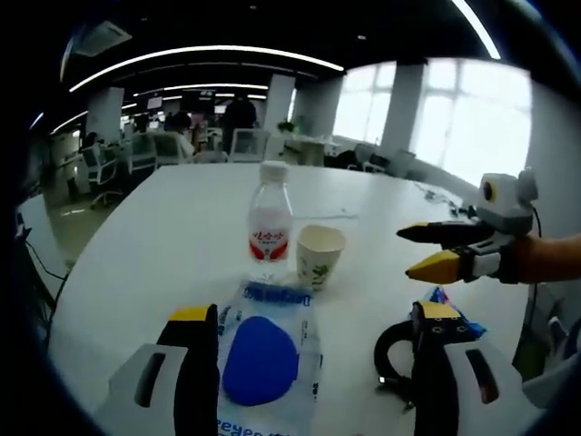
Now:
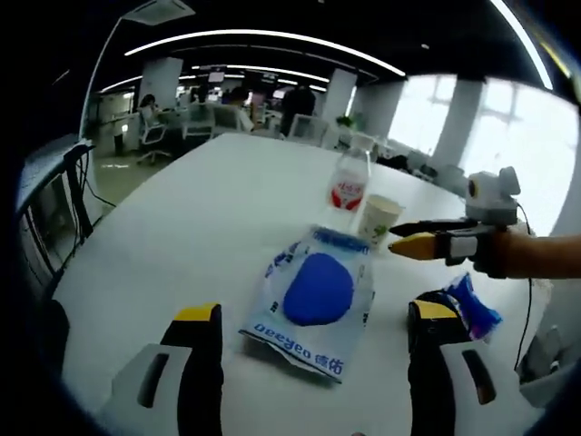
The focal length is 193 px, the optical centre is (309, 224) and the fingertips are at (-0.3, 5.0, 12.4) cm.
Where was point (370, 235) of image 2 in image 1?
[311, 278]
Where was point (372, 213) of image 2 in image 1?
[305, 255]
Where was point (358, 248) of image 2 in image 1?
[297, 299]
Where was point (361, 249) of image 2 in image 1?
[302, 299]
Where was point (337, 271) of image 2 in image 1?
[275, 335]
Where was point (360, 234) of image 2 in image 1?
[300, 279]
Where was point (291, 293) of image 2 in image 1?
[229, 374]
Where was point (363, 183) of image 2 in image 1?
[284, 226]
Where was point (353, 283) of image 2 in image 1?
[296, 348]
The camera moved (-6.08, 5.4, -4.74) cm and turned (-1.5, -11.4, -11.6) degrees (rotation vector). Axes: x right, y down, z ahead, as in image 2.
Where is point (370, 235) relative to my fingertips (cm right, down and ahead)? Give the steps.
Same point in image 1: (311, 278)
Lens distortion: small
Corrected for the turn = (311, 278) rotated by (1.5, 11.4, 11.6) degrees = (339, 277)
Shift in y = 277 - 235 = 42 px
Pixels from centre = 277 - 224 = 53 px
Depth = (focal length × move down - pixels from centre × move ahead) / shift = (193 × 5.4 - 53 × (-4.74)) / 42 = (1042.2 - (-251.22)) / 42 = 1293.42 / 42 = 30.8 cm
Right of the camera ≈ 10.1 cm
Down from the camera ≈ 1.9 cm
From the fingertips = (right, down, depth) - fingertips = (10.1, 1.9, 30.8) - (-0.3, 5.0, 12.4) = (10.4, -3.1, 18.4) cm
Between the fingers? no
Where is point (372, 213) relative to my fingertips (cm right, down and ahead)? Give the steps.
Same point in image 1: (305, 255)
Lens distortion: small
Corrected for the turn = (305, 255) rotated by (1.5, 11.4, 11.6) degrees = (338, 253)
Shift in y = 253 - 213 = 40 px
Pixels from centre = 253 - 224 = 29 px
Depth = (focal length × move down - pixels from centre × move ahead) / shift = (193 × 5.4 - 29 × (-4.74)) / 40 = (1042.2 - (-137.46)) / 40 = 1179.66 / 40 = 29.5 cm
Right of the camera ≈ 10.0 cm
Down from the camera ≈ -1.8 cm
From the fingertips = (right, down, depth) - fingertips = (10.0, -1.8, 29.5) - (-0.3, 5.0, 12.4) = (10.3, -6.8, 17.1) cm
Between the fingers? no
